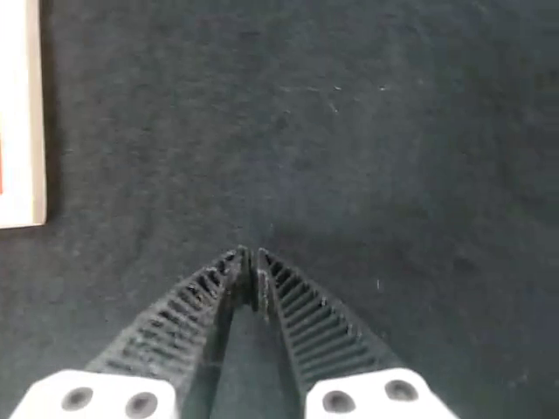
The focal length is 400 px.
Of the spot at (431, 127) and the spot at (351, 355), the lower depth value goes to the spot at (351, 355).
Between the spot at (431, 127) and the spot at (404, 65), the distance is 3 cm.
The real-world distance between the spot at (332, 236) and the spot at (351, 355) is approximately 7 cm.
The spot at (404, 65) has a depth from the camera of 16 cm.
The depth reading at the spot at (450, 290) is 16 cm.
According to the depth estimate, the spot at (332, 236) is 16 cm from the camera.
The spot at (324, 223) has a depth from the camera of 16 cm.
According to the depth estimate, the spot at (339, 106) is 16 cm from the camera.
